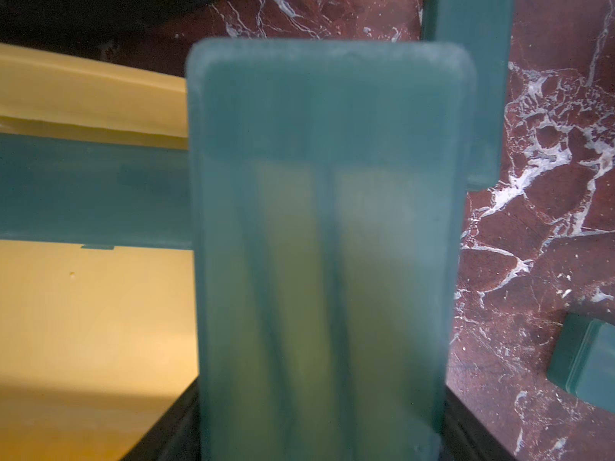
camera to the surface at x=105, y=22 distance pls
Use inches. A rough figure will do. approximately 8 in
camera to the surface at x=614, y=381 distance pls
Use inches. A rough figure will do. approximately 9 in
camera to the surface at x=34, y=207 distance pls
Use inches. A rough figure will do. approximately 7 in
camera to the surface at x=175, y=359 distance pls
Use inches. A rough figure will do. approximately 8 in
camera to the surface at x=100, y=197 distance pls
Use inches. A rough figure will do. approximately 7 in
camera to the surface at x=57, y=384 distance pls
Use inches. A rough figure will do. approximately 8 in
Depth estimate for the surface at x=528, y=275, please. Use inches. A rough figure will do. approximately 10 in
Now find how far the surface at x=105, y=22 is from the surface at x=100, y=197. Use inches. A rough figure will do. approximately 5 in
